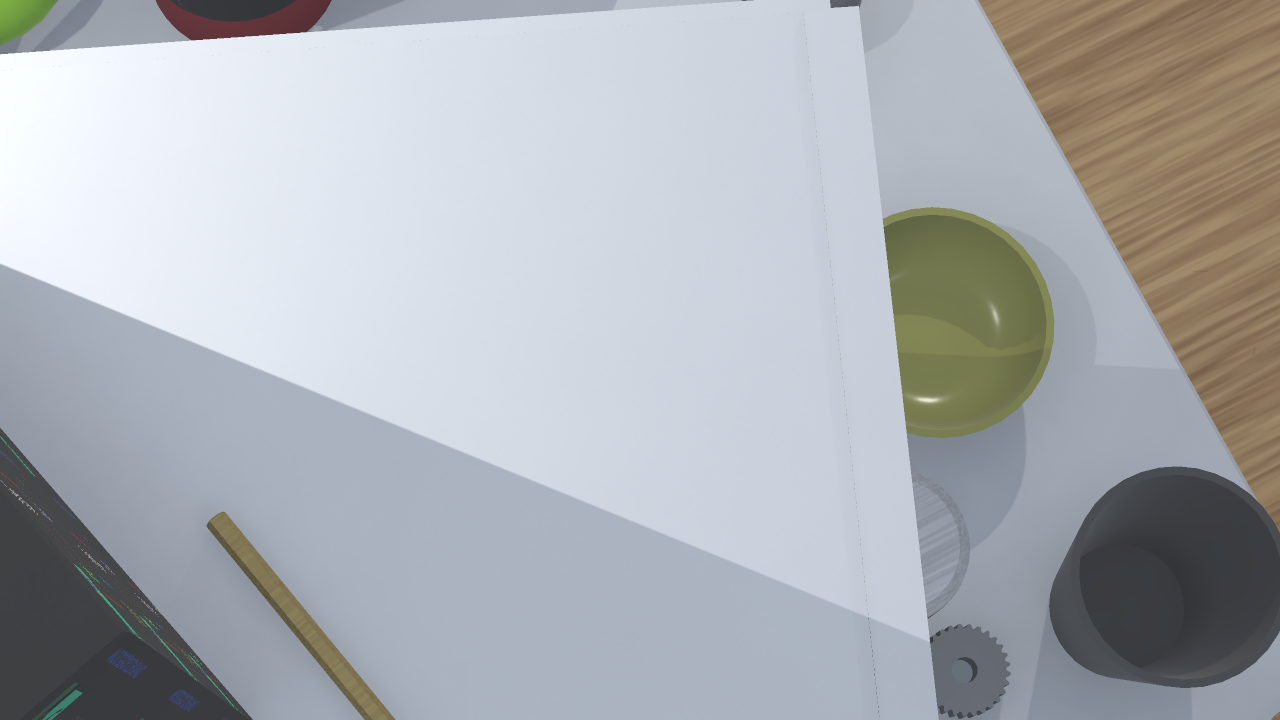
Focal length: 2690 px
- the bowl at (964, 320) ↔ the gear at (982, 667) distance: 13.5 centimeters
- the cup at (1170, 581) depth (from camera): 102.5 centimeters
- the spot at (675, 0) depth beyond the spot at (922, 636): 45.4 centimeters
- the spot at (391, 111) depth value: 63.4 centimeters
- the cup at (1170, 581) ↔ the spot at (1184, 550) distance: 2.5 centimeters
